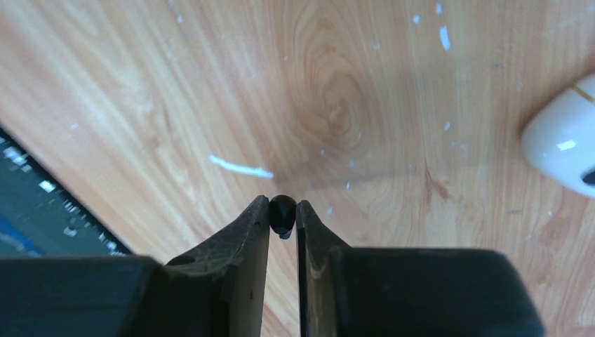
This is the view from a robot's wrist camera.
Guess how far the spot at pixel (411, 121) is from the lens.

About 13.2 cm

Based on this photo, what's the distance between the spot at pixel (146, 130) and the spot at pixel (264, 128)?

About 6.0 cm

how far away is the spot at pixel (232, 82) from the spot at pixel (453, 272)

About 11.6 cm

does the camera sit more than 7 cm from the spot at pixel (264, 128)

Yes

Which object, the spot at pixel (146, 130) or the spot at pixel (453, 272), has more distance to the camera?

The spot at pixel (146, 130)

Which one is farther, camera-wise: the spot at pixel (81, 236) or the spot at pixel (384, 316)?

The spot at pixel (81, 236)

